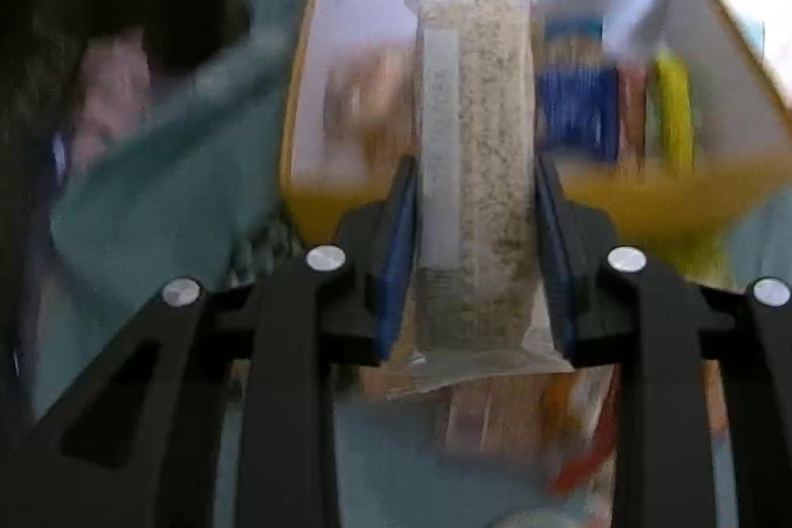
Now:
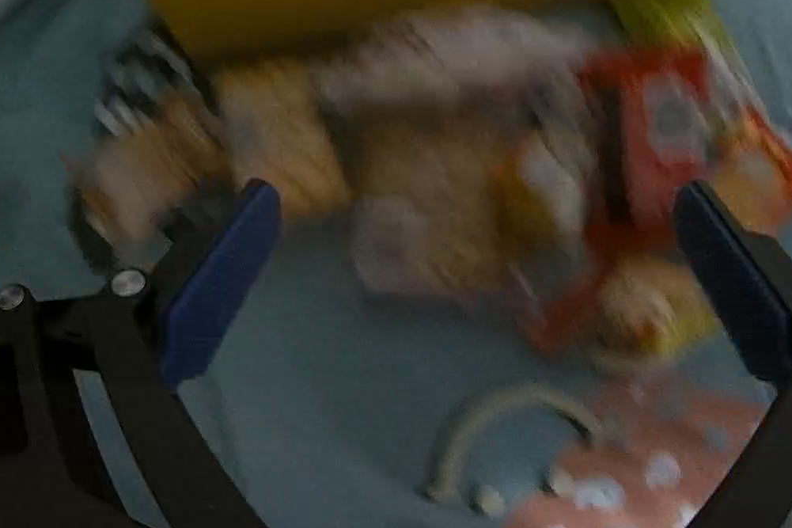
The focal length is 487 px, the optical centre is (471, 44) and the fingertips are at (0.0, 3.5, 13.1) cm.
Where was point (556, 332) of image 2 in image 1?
[567, 483]
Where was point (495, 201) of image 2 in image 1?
[544, 410]
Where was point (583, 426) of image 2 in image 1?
out of view
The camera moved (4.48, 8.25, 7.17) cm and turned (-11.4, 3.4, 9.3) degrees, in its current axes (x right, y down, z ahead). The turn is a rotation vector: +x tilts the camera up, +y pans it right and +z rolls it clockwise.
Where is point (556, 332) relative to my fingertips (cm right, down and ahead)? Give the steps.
Same point in image 1: (567, 483)
Lens distortion: too large to triangulate
Estimated depth ≈ 16.2 cm
Right of the camera ≈ 3.3 cm
Down from the camera ≈ 11.1 cm
From the fingertips = (right, down, depth) - fingertips = (3.3, 11.1, 16.2) - (0.0, 3.5, 13.1) = (3.3, 7.6, 3.1) cm
If I closed now, would that point be between the fingertips? no
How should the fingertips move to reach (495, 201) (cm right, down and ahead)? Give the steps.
Same point in image 1: (544, 410)
Lens distortion: too large to triangulate
Estimated depth ≈ 17.2 cm
Right of the camera ≈ 0.9 cm
Down from the camera ≈ 5.8 cm
From the fingertips = (right, down, depth) - fingertips = (0.9, 5.8, 17.2) - (0.0, 3.5, 13.1) = (0.9, 2.3, 4.1) cm
If I closed now, would that point be between the fingertips? no
